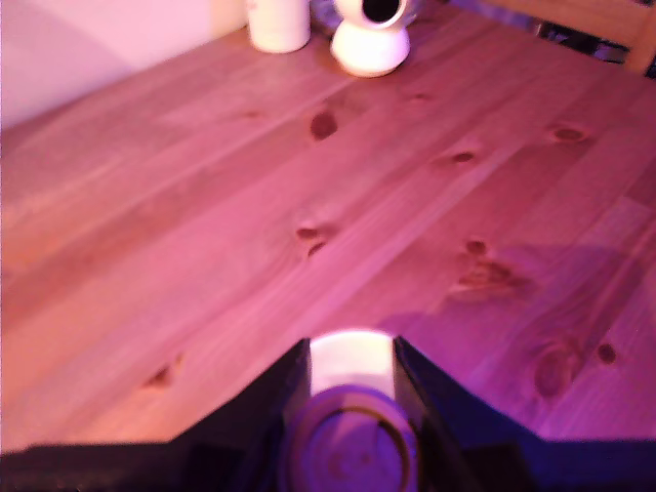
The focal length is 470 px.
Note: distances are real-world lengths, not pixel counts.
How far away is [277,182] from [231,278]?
10.2 cm

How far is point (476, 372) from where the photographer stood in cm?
29.1

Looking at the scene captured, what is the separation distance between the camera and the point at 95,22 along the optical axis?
1.610ft

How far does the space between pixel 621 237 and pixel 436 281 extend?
152 mm

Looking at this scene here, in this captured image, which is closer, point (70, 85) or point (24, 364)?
point (24, 364)

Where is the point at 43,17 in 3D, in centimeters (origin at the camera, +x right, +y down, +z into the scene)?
(-27.7, -22.4, 45.6)

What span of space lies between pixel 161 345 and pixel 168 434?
0.188 feet

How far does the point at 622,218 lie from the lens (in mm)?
369

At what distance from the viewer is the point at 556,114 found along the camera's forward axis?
452 mm

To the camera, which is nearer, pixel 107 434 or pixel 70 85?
pixel 107 434

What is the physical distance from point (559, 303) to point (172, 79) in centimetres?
42.6

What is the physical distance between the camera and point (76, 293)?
0.33 meters

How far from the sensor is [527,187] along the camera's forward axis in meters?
0.39

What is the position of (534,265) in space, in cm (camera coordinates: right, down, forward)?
(15.2, 1.4, 34.1)

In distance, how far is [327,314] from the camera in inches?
12.45

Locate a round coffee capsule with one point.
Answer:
[351,450]

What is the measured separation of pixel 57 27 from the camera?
46.9 cm

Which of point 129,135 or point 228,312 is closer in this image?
point 228,312
